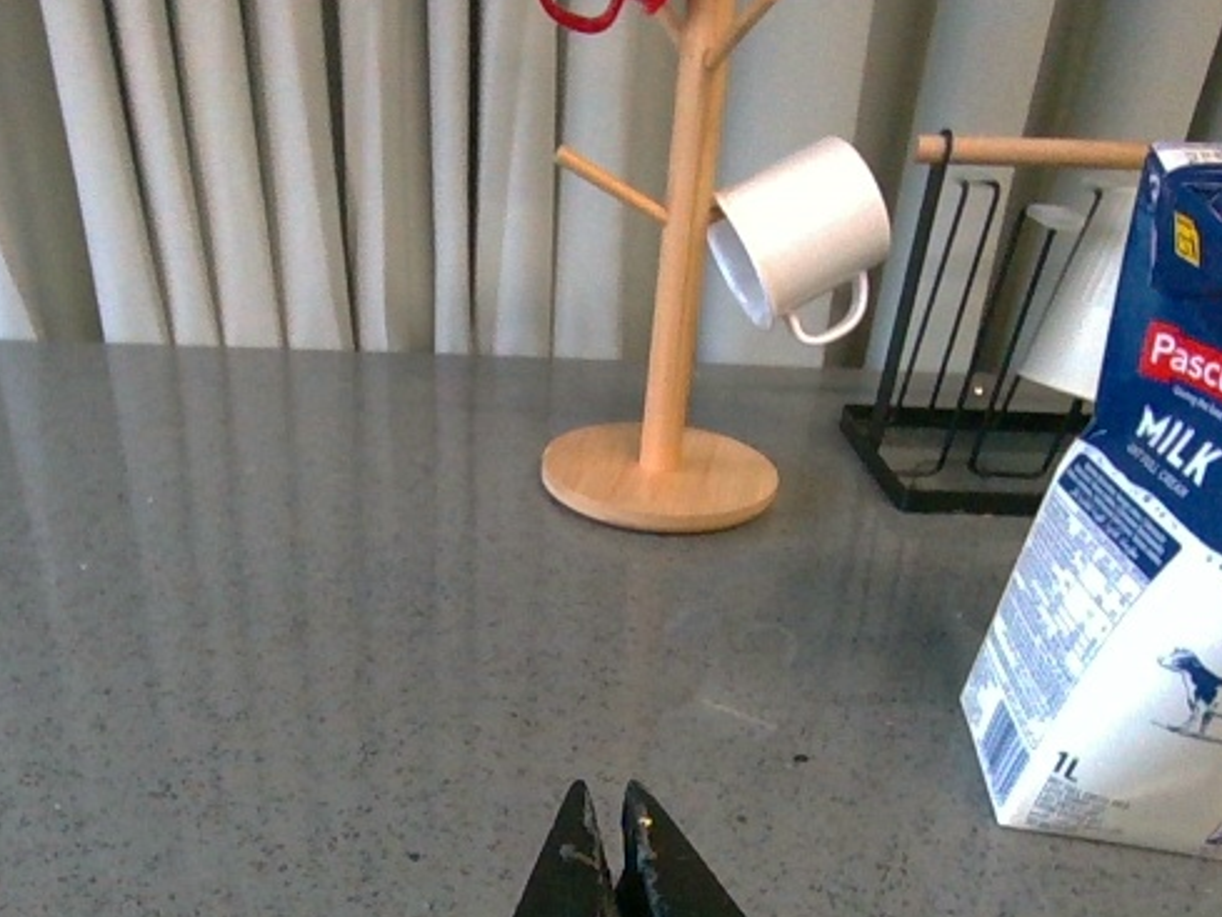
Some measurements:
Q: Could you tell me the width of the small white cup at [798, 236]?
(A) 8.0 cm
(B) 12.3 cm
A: A
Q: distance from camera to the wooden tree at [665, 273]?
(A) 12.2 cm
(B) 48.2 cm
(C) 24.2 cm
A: B
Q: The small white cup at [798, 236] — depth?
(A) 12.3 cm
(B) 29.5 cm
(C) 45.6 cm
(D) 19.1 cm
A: C
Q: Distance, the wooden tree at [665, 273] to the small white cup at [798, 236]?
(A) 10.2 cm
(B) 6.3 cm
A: B
